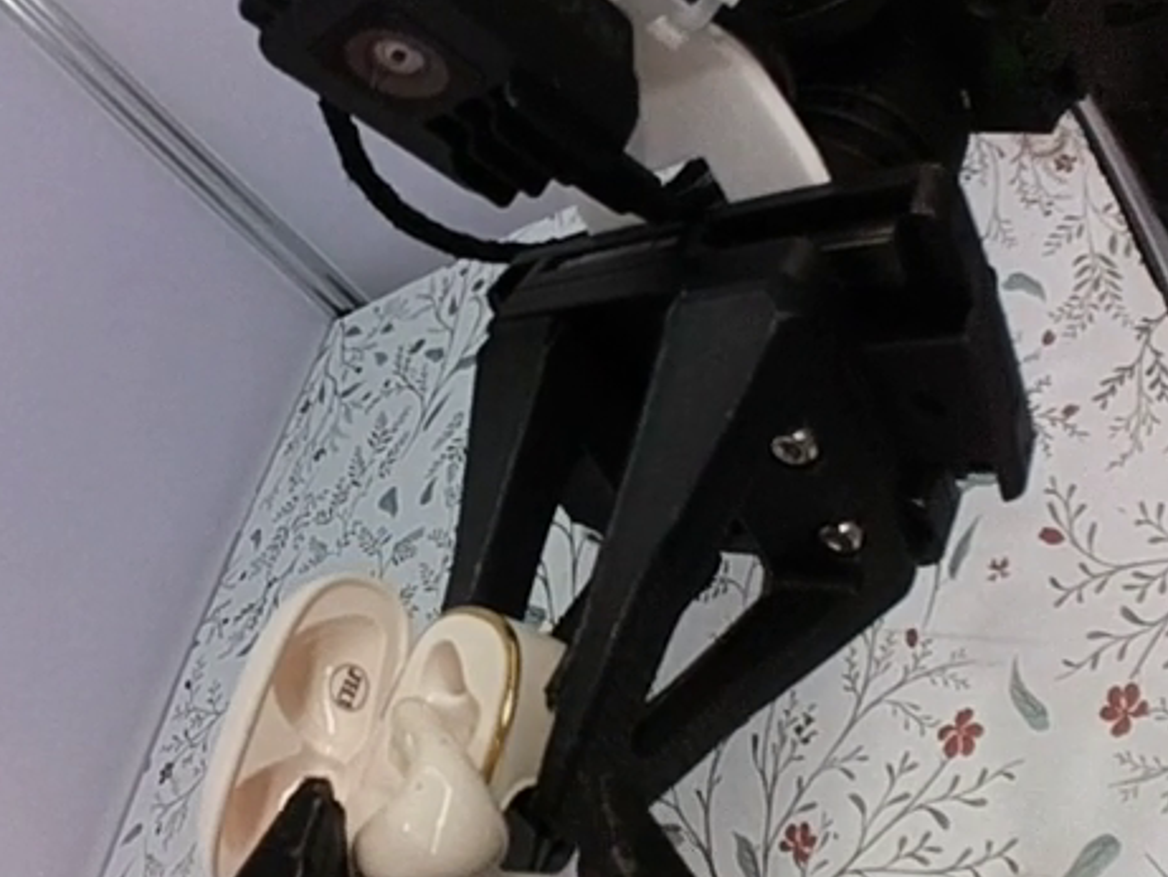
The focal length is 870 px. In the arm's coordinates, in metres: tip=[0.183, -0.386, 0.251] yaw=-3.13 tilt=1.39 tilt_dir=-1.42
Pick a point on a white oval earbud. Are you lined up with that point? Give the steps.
White oval earbud: at (437, 830)
Going straight down, the gripper lands at: (464, 811)
Error right in the picture ≈ 0.000 m
Error up in the picture ≈ -0.004 m
Picture right, in the arm's axes = (cos(yaw), sin(yaw)) = (cos(-3.13), sin(-3.13)) = (-1.000, -0.012)
Picture up, in the arm's axes = (-sin(yaw), cos(yaw)) = (0.012, -1.000)
Move = error right × picture right + error up × picture up = 0.000 × (-1.000, -0.012) + (-0.004) × (0.012, -1.000) = (0.000, 0.004) m
Target = tip + move = (0.183, -0.386) + (0.000, 0.004) = (0.183, -0.382) m
Distance to move = √(0.000² + 0.004²) = 0.004 m
Lined up (within 0.02 m)? 0.004 < 0.02, so yes
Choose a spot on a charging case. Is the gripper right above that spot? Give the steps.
Charging case: at (335, 670)
Going straight down, the gripper lands at: (464, 811)
Error right in the picture ≈ -0.020 m
Error up in the picture ≈ 0.025 m
Picture right, in the arm's axes = (cos(yaw), sin(yaw)) = (cos(-3.13), sin(-3.13)) = (-1.000, -0.012)
Picture up, in the arm's axes = (-sin(yaw), cos(yaw)) = (0.012, -1.000)
Move = error right × picture right + error up × picture up = -0.020 × (-1.000, -0.012) + 0.025 × (0.012, -1.000) = (0.020, -0.025) m
Target = tip + move = (0.183, -0.386) + (0.020, -0.025) = (0.203, -0.411) m
Distance to move = √(0.020² + (-0.025)²) = 0.032 m
Lined up (within 0.02 m)? 0.032 ≥ 0.02, so no
